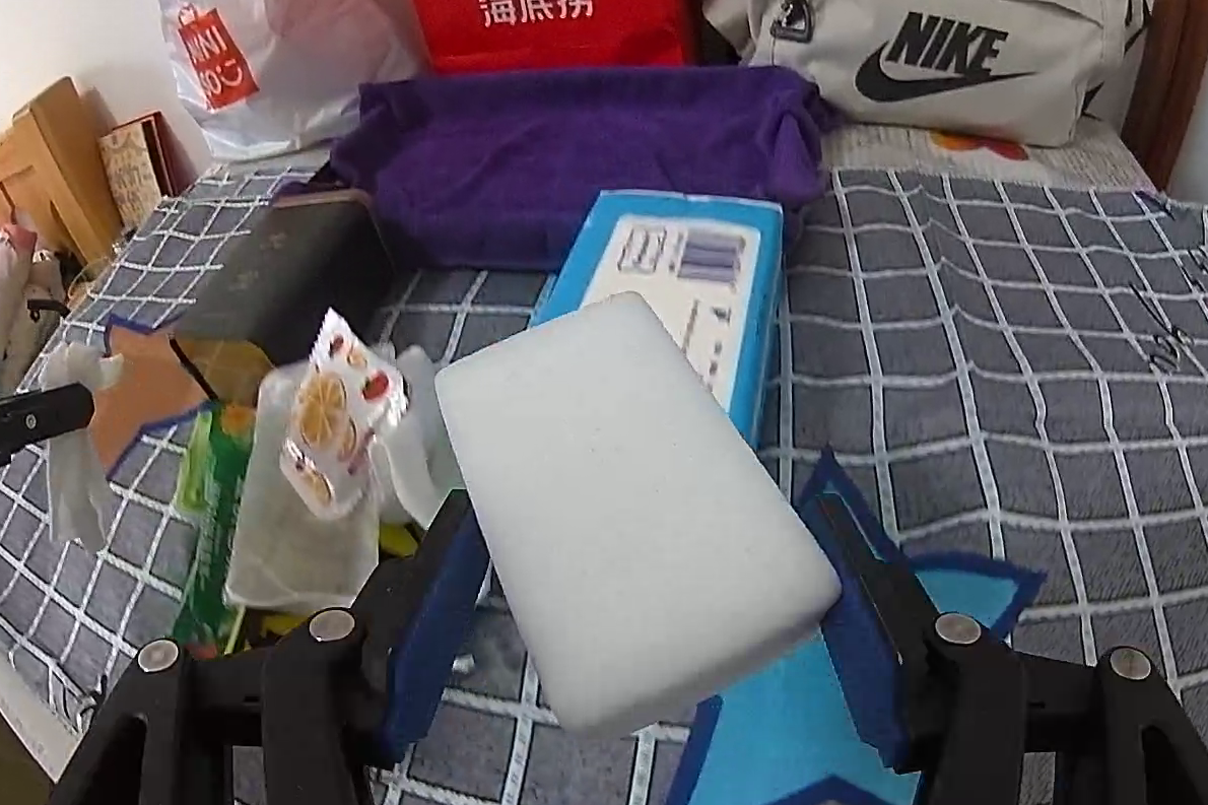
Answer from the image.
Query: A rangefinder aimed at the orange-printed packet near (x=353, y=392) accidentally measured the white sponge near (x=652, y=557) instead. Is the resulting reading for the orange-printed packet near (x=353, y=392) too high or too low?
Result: too low
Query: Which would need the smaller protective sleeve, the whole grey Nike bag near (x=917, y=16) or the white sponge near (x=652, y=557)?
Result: the white sponge
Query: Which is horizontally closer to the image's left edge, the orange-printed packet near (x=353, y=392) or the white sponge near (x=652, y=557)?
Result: the orange-printed packet
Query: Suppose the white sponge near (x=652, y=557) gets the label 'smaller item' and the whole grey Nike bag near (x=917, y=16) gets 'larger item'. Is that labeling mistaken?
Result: no
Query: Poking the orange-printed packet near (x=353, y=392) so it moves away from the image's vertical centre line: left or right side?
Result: right
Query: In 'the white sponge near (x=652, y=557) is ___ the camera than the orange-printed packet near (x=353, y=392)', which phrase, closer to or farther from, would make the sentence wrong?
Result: farther from
